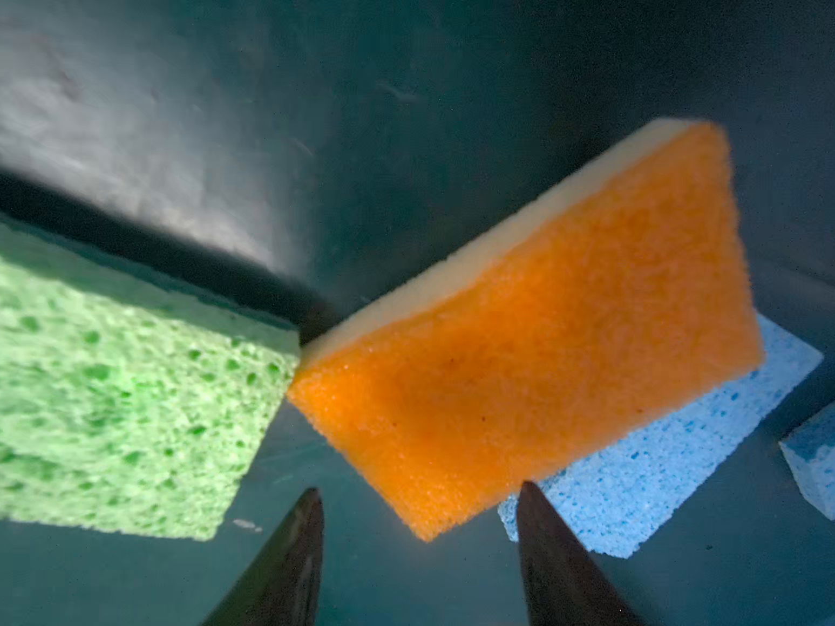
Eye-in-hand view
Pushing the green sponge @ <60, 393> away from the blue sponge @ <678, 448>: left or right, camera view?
left

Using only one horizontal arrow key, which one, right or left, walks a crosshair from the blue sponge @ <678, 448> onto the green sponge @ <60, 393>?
left

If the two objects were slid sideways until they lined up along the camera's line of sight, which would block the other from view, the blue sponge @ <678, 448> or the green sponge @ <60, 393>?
the green sponge

